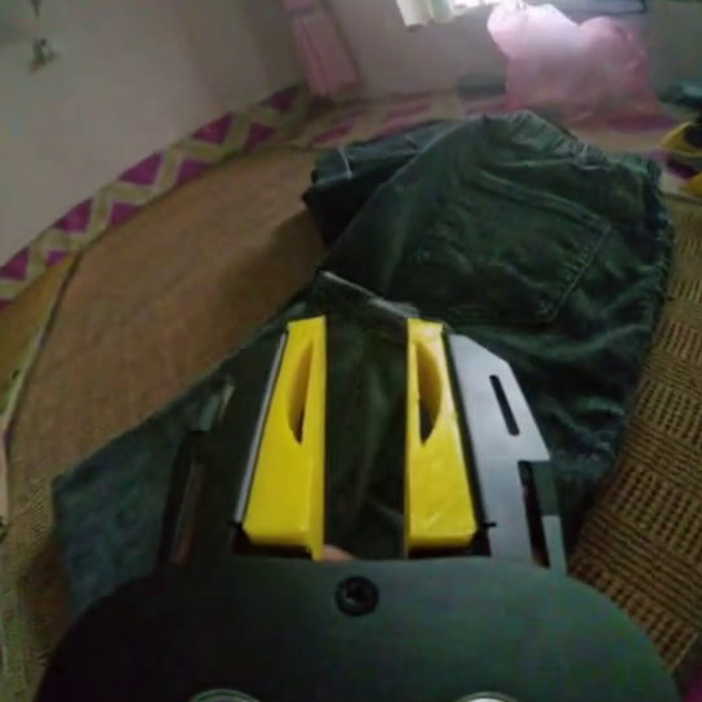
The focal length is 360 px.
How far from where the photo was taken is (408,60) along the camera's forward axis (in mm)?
1451

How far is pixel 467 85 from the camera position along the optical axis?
1.337 metres

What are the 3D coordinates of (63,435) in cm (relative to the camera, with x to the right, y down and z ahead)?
(-50.2, 15.7, 51.9)

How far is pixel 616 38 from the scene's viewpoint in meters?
0.551

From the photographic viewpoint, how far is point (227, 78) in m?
1.707

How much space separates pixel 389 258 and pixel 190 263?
0.600 m

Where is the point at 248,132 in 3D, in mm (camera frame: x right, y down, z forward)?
(-643, -1311, 1922)

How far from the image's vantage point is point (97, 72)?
1.335 metres

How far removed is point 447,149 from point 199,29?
82.72 inches

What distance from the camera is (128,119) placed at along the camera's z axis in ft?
5.103

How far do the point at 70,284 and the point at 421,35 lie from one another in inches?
75.24

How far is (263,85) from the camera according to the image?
182.6cm

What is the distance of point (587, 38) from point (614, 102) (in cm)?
18.7

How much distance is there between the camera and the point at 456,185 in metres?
0.451

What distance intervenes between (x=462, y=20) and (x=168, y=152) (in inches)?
66.82

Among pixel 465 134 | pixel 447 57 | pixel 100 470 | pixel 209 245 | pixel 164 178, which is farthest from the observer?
pixel 164 178

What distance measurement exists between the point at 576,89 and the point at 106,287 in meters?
1.448

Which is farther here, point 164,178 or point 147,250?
point 164,178

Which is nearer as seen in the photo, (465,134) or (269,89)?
(465,134)

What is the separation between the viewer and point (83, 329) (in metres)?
0.806

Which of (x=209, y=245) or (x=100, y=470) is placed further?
(x=209, y=245)

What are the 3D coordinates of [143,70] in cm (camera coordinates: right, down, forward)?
(-119.1, -152.0, 146.2)

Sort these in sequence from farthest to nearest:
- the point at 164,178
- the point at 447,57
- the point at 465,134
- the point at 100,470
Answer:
the point at 164,178, the point at 447,57, the point at 465,134, the point at 100,470
